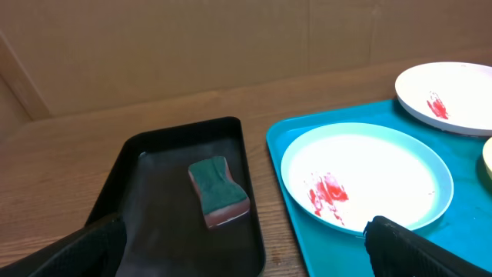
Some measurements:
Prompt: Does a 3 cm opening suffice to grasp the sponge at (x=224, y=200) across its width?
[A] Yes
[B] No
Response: B

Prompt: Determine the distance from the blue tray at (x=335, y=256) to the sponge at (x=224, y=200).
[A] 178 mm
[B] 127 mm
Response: B

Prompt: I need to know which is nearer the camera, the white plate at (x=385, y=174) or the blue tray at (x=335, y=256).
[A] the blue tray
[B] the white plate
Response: A

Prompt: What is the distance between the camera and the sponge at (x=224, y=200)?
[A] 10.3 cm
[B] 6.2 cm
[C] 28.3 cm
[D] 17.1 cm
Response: C

